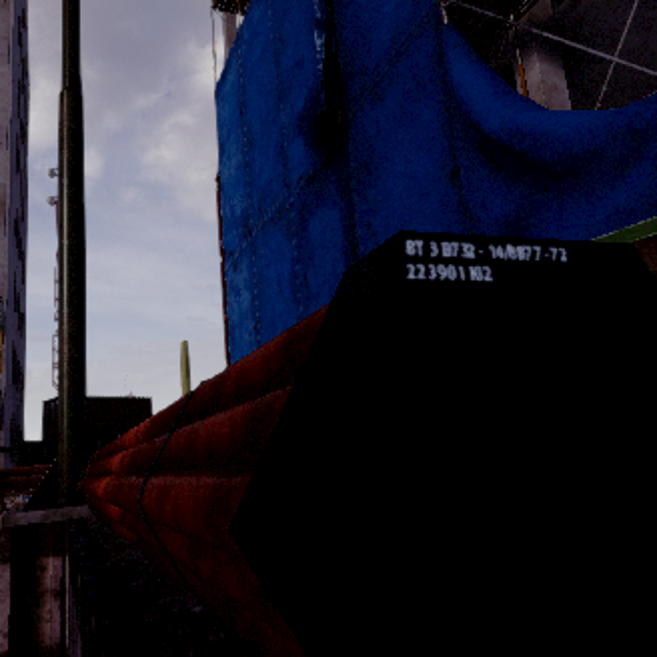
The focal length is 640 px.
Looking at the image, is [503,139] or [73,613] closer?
[73,613]

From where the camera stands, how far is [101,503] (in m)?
4.93

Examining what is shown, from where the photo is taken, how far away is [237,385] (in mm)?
1586

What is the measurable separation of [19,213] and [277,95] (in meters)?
25.6

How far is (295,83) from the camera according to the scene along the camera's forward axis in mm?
17106

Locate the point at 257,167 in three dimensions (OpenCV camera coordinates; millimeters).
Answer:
(-2375, -5437, 21274)

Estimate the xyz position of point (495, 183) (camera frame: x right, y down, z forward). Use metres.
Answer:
(2.56, -2.24, 9.73)

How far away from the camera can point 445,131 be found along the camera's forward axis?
11.0m

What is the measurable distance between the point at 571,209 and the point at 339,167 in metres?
7.88

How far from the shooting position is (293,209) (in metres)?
18.1

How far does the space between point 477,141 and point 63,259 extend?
6.53m

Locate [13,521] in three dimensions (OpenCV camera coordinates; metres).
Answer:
(-3.55, 2.17, 7.30)

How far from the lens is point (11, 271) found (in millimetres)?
31911

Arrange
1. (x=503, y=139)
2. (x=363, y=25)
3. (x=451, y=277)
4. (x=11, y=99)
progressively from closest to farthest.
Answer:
(x=451, y=277)
(x=503, y=139)
(x=363, y=25)
(x=11, y=99)

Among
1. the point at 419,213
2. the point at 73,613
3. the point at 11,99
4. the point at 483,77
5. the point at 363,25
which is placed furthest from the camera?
the point at 11,99

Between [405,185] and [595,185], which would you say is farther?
[405,185]

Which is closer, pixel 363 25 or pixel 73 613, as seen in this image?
pixel 73 613

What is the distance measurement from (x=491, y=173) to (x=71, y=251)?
628cm

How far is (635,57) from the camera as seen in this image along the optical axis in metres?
12.5

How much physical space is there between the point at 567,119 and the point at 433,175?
12.3 ft

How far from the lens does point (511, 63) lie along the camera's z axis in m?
12.5

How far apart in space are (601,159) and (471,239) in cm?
762

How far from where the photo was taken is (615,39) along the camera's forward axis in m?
11.9
